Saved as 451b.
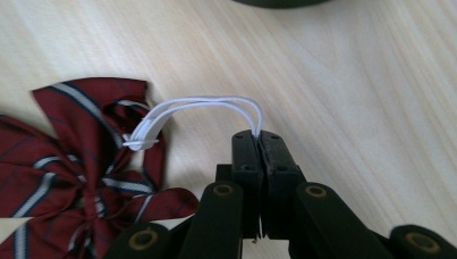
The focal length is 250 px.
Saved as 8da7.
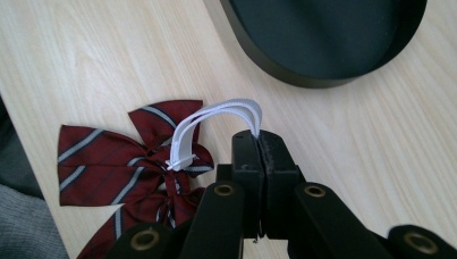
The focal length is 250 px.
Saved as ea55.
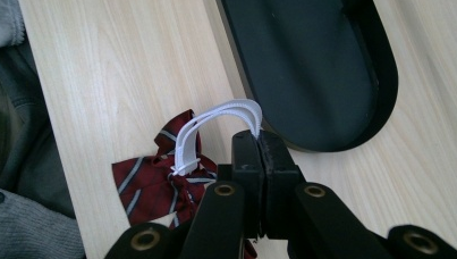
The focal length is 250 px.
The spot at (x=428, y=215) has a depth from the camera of 10.6 inches.
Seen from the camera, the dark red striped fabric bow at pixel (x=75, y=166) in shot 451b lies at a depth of 5.1 inches.
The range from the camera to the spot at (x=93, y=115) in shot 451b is 5.0 inches.
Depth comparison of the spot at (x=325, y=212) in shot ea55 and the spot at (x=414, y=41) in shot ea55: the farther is the spot at (x=414, y=41) in shot ea55.
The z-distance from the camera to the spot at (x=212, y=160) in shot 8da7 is 7.9 inches.
